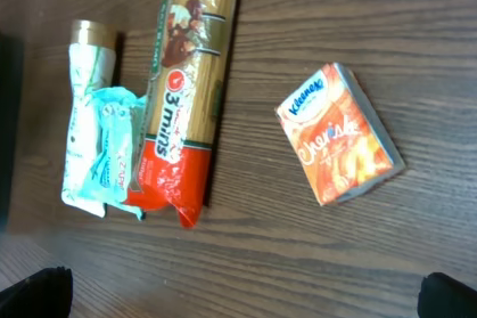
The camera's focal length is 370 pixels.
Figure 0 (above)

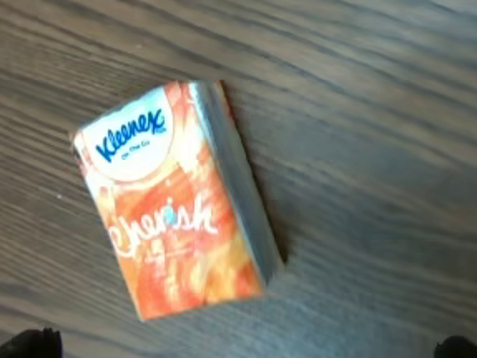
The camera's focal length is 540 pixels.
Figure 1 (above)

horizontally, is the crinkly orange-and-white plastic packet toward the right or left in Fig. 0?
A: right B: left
A
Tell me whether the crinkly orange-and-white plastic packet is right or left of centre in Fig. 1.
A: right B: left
B
